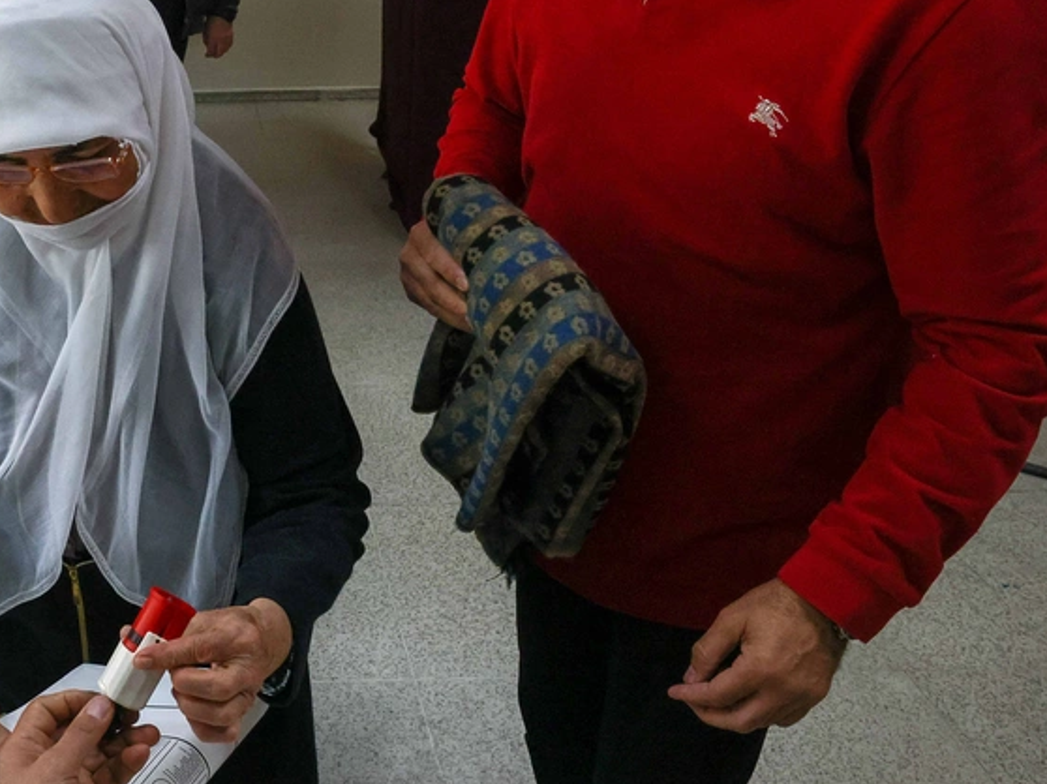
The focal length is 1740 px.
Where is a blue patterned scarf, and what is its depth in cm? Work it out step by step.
Location: (522, 379)
Edges: (488, 184), (552, 556)
Size in the image = √((552 − 488)² + (556 − 184)²) = 377 px
Physical size ≈ 31.7 cm
Distance = focal length × physical size / size in the image = 1740 × 31.7 / 377 = 146.3 cm
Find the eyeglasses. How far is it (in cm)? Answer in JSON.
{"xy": [29, 173], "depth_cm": 141.3}
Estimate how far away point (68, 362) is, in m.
1.539
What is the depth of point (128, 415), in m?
1.568
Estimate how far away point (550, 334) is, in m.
1.397
